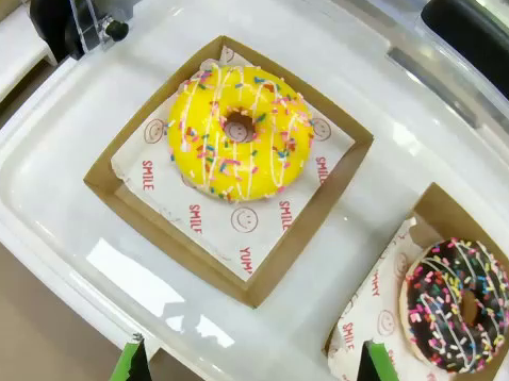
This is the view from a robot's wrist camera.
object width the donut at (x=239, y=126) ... 3.6 in.
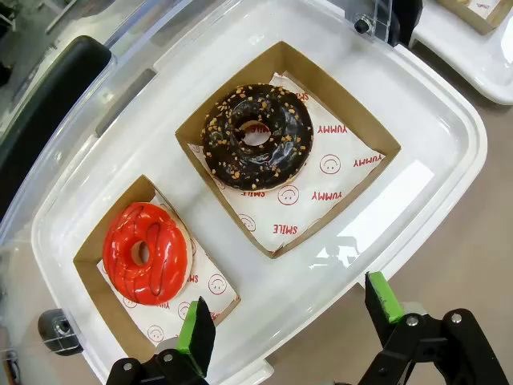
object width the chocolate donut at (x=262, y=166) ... 3.5 in.
